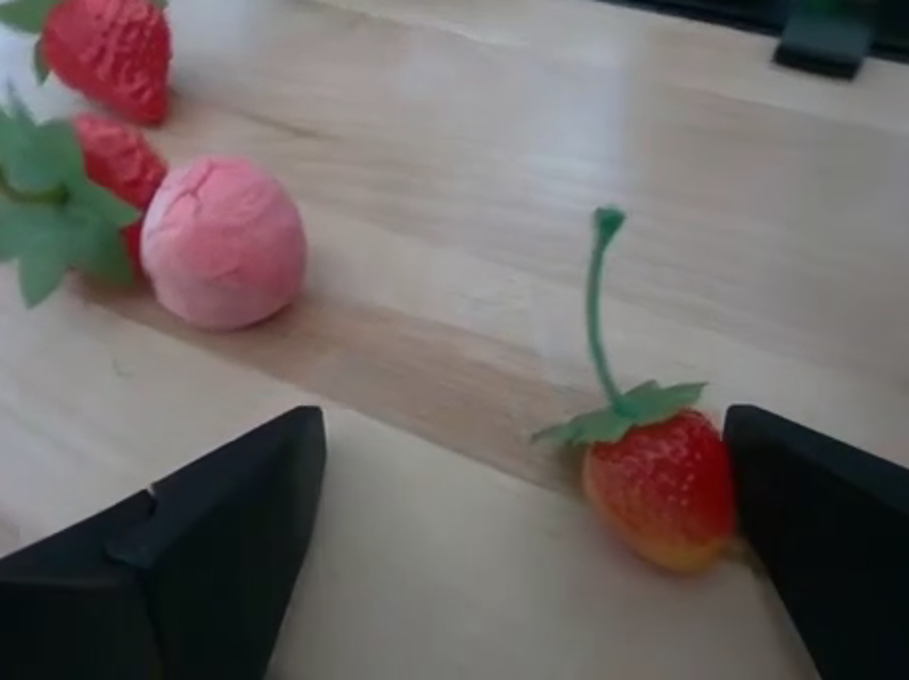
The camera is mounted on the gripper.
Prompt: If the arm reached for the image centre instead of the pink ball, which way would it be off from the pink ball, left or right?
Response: Right

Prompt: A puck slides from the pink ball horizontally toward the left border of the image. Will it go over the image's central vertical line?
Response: No

